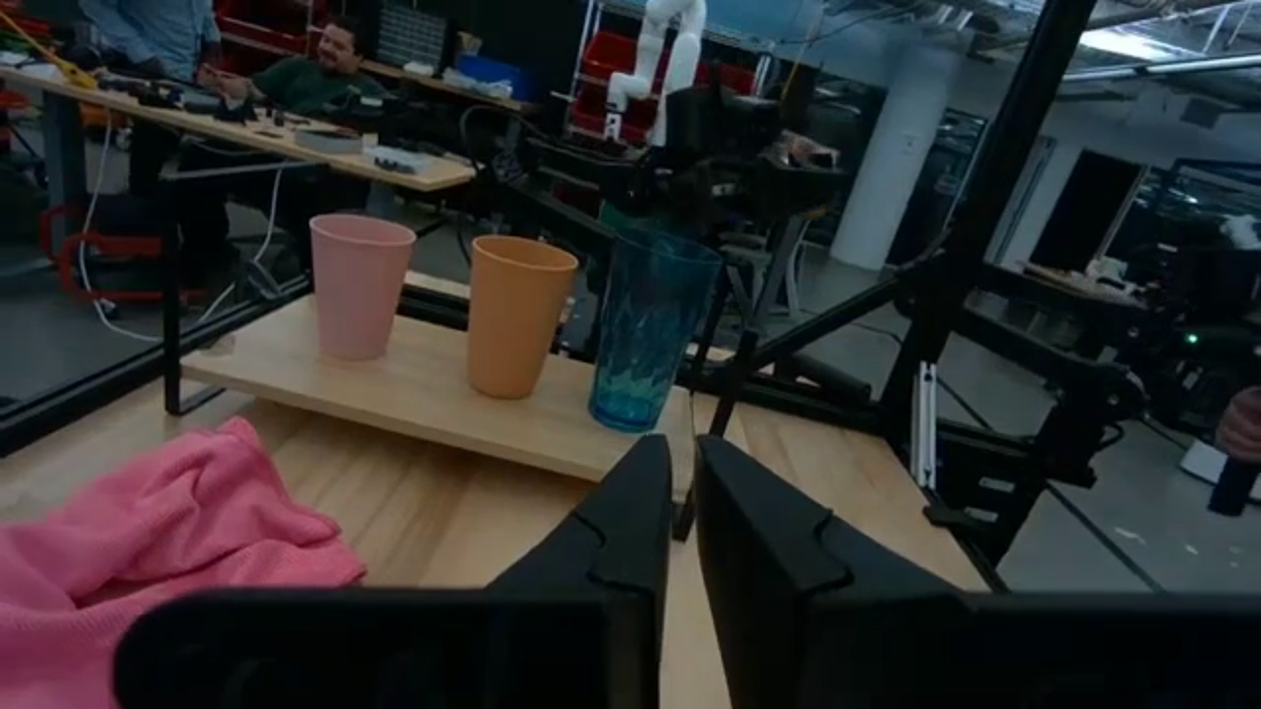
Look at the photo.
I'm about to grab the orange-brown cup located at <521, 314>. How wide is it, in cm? I'd say 7.2 centimeters.
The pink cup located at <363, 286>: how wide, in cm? The pink cup located at <363, 286>: about 6.7 centimeters.
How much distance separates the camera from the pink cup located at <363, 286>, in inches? It's roughly 20.1 inches from the lens.
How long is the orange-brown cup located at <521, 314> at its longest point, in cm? About 13.6 centimeters.
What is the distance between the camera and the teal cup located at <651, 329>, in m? The camera is 0.508 meters from the teal cup located at <651, 329>.
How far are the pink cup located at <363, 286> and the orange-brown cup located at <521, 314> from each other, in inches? roughly 5.1 inches
